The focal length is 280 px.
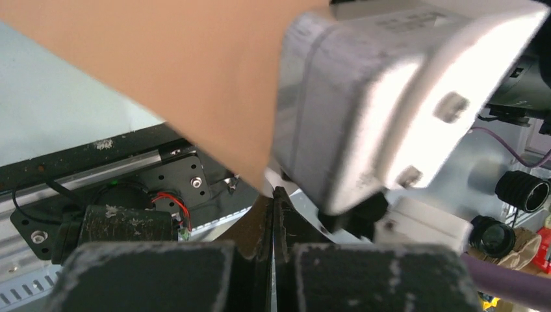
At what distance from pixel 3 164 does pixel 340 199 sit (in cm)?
35.9

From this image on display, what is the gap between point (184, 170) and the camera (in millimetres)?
352

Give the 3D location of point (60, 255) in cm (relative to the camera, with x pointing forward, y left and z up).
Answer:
(20.9, 16.3, -7.4)

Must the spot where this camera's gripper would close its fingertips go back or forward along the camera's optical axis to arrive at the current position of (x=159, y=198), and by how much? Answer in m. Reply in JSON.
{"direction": "forward", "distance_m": 0.200}

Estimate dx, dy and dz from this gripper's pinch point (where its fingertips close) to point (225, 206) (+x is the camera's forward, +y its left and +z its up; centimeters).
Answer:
(24.9, 7.2, -5.2)

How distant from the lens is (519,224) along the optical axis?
0.881 m

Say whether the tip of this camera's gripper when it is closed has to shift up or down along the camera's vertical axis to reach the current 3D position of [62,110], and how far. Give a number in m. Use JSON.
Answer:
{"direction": "up", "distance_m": 0.065}

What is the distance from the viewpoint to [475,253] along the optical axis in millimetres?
753

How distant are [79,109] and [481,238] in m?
0.885

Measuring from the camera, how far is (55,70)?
0.268m

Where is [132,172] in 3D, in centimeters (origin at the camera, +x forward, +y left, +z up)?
(32.8, 17.0, -1.8)

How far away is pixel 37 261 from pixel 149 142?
186 mm

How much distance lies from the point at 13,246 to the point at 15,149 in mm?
113

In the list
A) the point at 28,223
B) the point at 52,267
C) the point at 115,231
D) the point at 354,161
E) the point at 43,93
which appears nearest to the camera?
the point at 354,161

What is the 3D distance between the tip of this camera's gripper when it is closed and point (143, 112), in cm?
23.5

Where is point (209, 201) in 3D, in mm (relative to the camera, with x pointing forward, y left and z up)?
(384, 93, -61)

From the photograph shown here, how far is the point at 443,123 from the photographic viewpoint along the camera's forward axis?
61mm

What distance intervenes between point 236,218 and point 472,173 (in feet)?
1.940

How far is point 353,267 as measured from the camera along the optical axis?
3.2 centimetres

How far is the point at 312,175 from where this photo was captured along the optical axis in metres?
0.066

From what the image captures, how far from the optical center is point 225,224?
40.9cm

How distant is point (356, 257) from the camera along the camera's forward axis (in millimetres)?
32

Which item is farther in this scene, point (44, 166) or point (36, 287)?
point (36, 287)

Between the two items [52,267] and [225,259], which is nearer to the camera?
[225,259]

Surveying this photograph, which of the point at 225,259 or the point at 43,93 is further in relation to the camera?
the point at 43,93

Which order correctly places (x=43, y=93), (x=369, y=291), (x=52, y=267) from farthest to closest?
(x=52, y=267), (x=43, y=93), (x=369, y=291)
